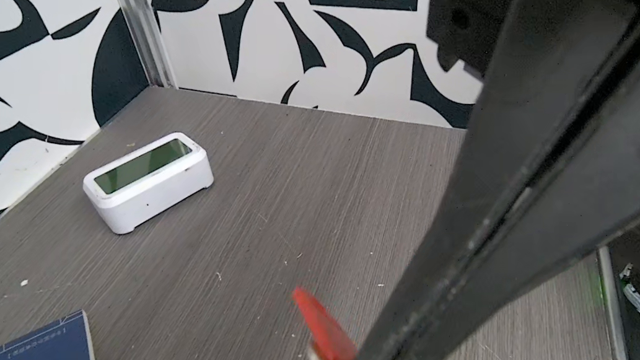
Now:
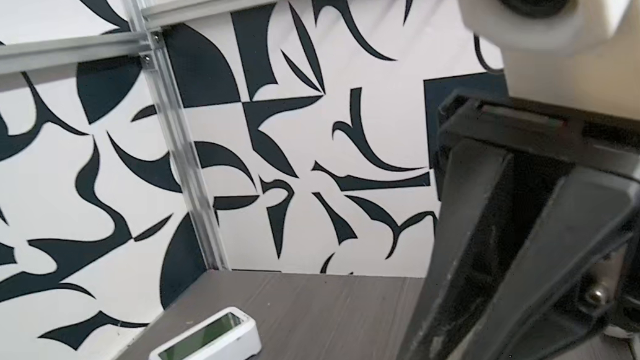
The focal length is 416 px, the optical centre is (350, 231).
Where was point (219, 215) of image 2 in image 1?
[160, 18]
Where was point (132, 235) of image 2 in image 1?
[48, 31]
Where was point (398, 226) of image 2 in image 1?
[373, 57]
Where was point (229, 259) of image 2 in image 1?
[175, 75]
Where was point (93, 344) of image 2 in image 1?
[17, 160]
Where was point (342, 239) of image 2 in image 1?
[308, 66]
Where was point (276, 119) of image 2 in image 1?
out of view
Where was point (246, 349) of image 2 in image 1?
[196, 181]
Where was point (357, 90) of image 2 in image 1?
out of view
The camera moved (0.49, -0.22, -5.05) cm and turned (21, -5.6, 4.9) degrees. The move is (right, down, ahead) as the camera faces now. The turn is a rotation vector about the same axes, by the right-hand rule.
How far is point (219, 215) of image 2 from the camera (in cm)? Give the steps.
Same point in image 1: (160, 18)
Lens distortion: small, but non-square pixels can throw off triangulation
Depth by eye ≈ 86.5 cm
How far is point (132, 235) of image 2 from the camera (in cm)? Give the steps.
Same point in image 1: (48, 31)
Lens distortion: small, but non-square pixels can throw off triangulation
Depth by eye ≈ 71.9 cm
